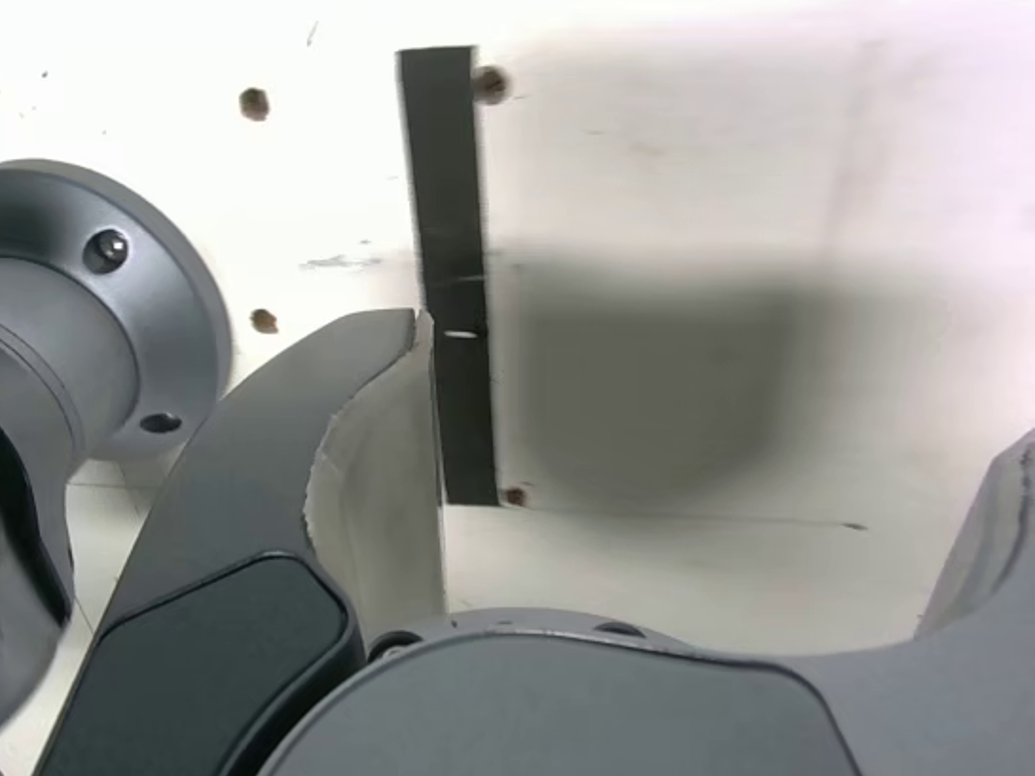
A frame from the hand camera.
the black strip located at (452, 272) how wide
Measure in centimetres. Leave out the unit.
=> 1.8
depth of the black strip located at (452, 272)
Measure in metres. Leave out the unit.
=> 0.217
